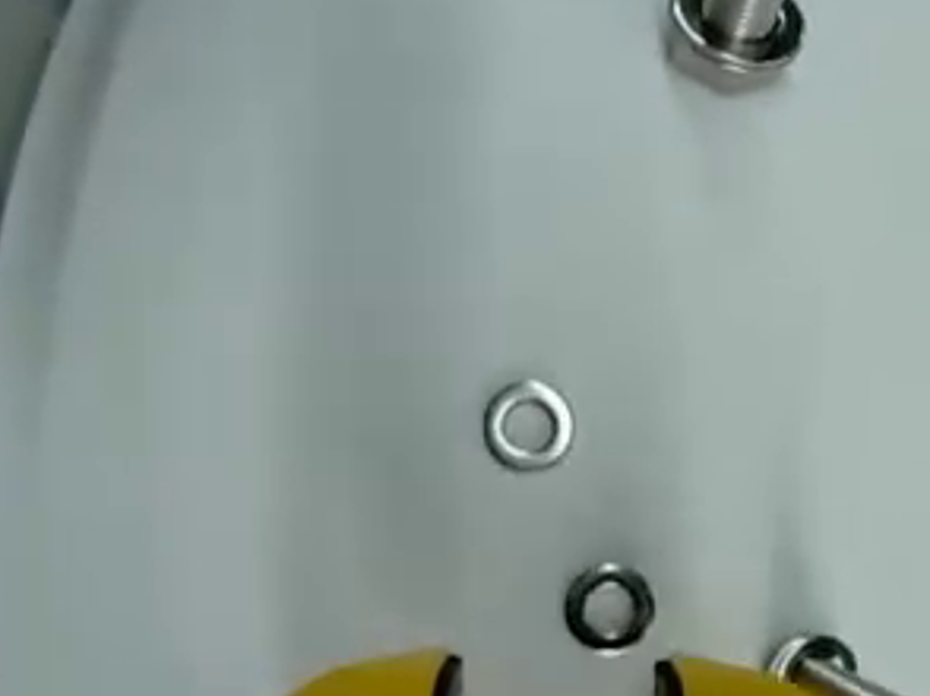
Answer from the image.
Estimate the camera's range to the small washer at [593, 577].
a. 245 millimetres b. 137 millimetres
b
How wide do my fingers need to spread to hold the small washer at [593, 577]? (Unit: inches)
0.7 inches
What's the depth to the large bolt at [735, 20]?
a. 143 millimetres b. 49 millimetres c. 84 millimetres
a
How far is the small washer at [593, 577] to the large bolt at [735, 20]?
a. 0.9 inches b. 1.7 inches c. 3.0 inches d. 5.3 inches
d
